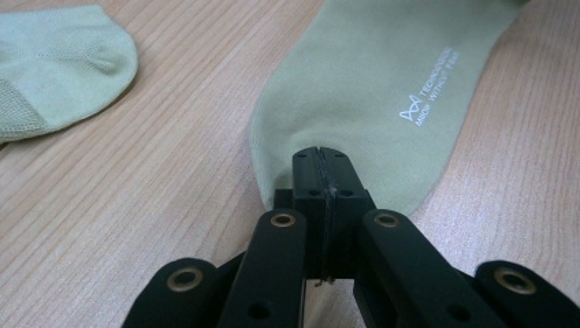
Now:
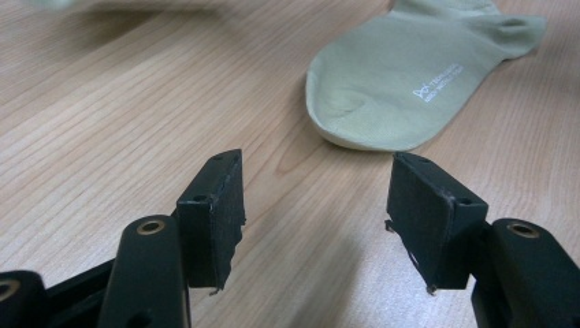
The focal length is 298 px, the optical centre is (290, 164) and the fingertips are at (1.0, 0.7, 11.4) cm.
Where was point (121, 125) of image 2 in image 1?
[14, 221]
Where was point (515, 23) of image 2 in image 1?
out of view
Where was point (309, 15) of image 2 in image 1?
[253, 22]
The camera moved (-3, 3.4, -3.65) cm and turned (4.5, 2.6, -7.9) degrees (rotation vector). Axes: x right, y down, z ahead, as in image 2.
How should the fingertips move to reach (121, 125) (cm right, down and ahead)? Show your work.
In image 1: (14, 221)
Lens distortion: small
Without the rotation = (14, 221) rotated by (-4.5, -2.6, 7.9) degrees = (-24, 207)
Parallax in x = -24 − 121 = -145 px
Pixels from centre = -24 − 290 = -314 px
Depth = (focal length × move right − pixels from centre × move ahead) ÷ parallax = (298 × (-3) − (-314) × (-3.65)) ÷ (-145) = (-894 − 1146.1) ÷ (-145) = -2040.1 ÷ (-145) = 14.1 cm
Right of the camera = (x − centre x) × depth ÷ focal length = (121 − 290) × 14.1 ÷ 298 = -8.0 cm
Down from the camera = (y − centre y) × depth ÷ focal length = (125 − 164) × 14.1 ÷ 298 = -1.8 cm
Offset = (right, down, depth) − fingertips = (-8.0, -1.8, 14.1) − (1.0, 0.7, 11.4) = (-9.0, -2.5, 2.7) cm
Would the fingertips close on that exact spot? no
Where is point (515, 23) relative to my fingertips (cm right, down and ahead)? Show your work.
In image 1: out of view, so can't triangulate
Depth ≈ 20.2 cm
Right of the camera ≈ 15.4 cm
Down from the camera ≈ -9.6 cm
Offset = (right, down, depth) − fingertips = (15.4, -9.6, 20.2) − (1.0, 0.7, 11.4) = (14.4, -10.3, 8.8) cm
Would the fingertips close on that exact spot? no
